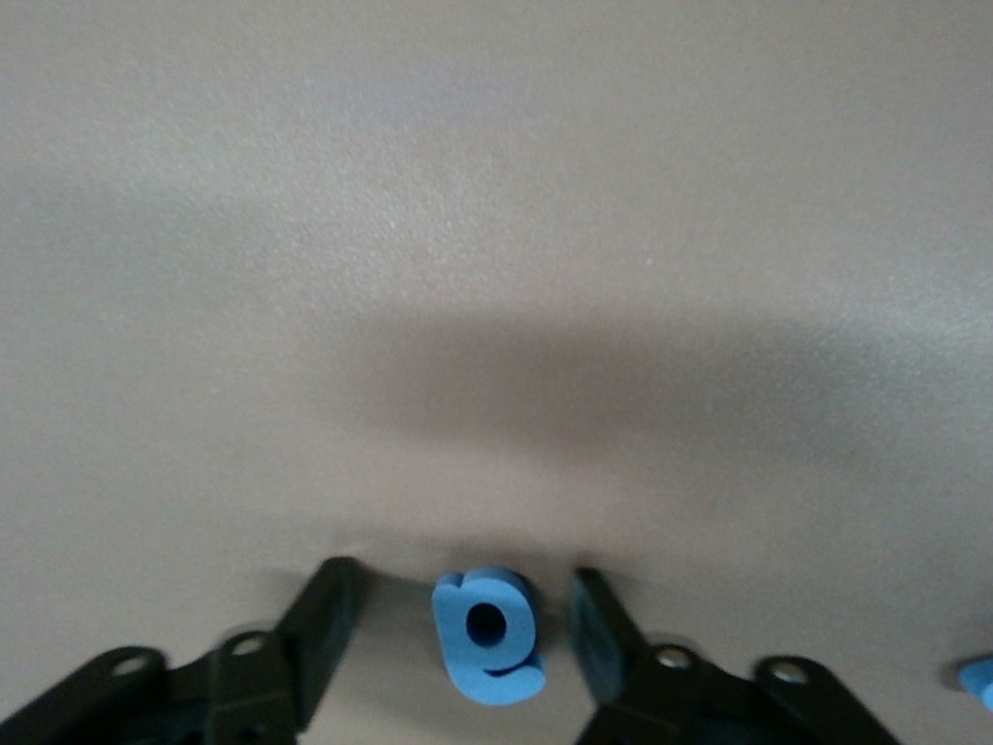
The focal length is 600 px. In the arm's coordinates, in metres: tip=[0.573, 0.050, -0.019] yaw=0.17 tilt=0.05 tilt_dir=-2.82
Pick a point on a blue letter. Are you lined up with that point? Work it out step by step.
Blue letter: pixel (486, 635)
Going straight down, the gripper lands at: (463, 606)
Gap right in the picture: about 0.007 m
Gap up in the picture: about 0.000 m
Picture right, in the arm's axes = (cos(yaw), sin(yaw)) = (cos(0.17), sin(0.17)) = (0.986, 0.169)
Picture up, in the arm's axes = (-sin(yaw), cos(yaw)) = (-0.169, 0.986)
Move = gap right * picture right + gap up * picture up = 0.007 * (0.986, 0.169) + 0.000 * (-0.169, 0.986) = (0.007, 0.001) m
Goal = tip + move = (0.573, 0.050) + (0.007, 0.001) = (0.580, 0.051) m
Distance to move = sqrt(0.007^2 + 0.001^2) = 0.007 m
Lined up (within 0.02 m)? 0.007 < 0.02, so yes
